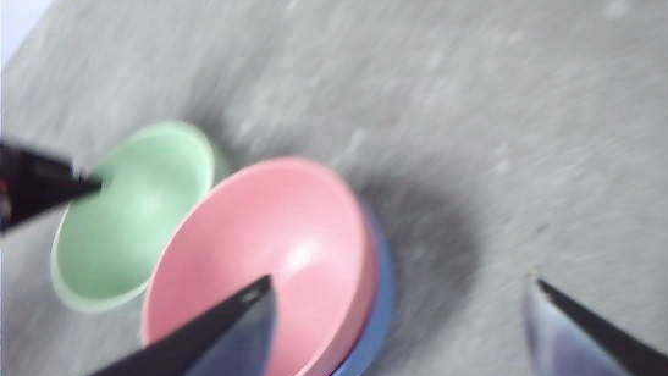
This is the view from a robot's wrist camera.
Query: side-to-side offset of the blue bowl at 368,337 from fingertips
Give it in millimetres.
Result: Left by 17 millimetres
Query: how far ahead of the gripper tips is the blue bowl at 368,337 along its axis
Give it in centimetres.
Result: 13 centimetres
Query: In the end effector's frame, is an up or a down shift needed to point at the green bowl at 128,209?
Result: Down
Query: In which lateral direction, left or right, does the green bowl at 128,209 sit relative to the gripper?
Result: Left
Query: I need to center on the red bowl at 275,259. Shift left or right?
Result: Left
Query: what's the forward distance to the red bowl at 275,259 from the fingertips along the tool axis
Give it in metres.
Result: 0.23 metres
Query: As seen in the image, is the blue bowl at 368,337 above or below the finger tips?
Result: Below
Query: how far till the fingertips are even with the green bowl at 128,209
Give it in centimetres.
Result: 32 centimetres
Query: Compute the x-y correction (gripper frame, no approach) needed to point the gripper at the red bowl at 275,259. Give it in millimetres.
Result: Left by 87 millimetres and down by 118 millimetres
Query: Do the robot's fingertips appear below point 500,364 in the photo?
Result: No
